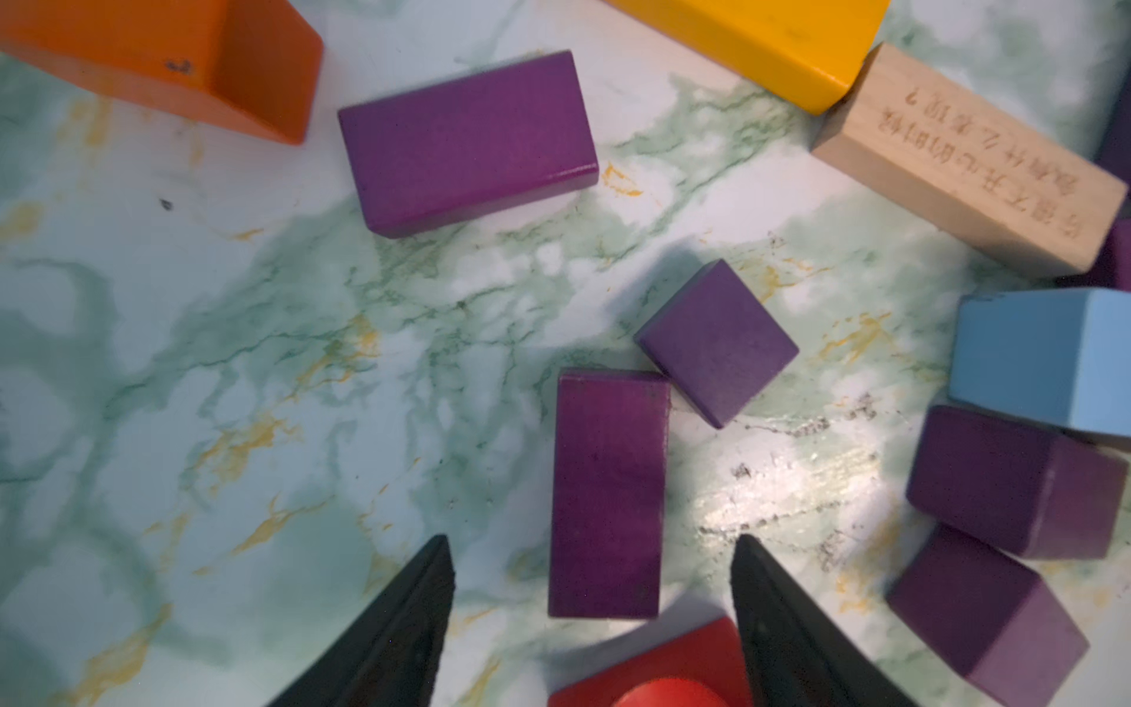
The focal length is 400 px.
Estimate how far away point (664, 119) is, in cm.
11.4
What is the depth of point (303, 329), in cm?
11.2
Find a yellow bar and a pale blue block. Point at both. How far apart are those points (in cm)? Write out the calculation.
Yellow bar: at (764, 37), depth ≈ 10.1 cm
Pale blue block: at (1041, 361), depth ≈ 9.6 cm
Offset across the image ≈ 10.1 cm
Depth offset = 10.1 - 9.6 = 0.5 cm
Straight-line distance = sqrt(offset across the image^2 + depth offset^2) = sqrt(10.1^2 + 0.5^2) = 10.1 cm
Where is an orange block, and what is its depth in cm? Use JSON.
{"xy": [183, 55], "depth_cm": 8.0}
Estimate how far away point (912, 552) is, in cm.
11.9
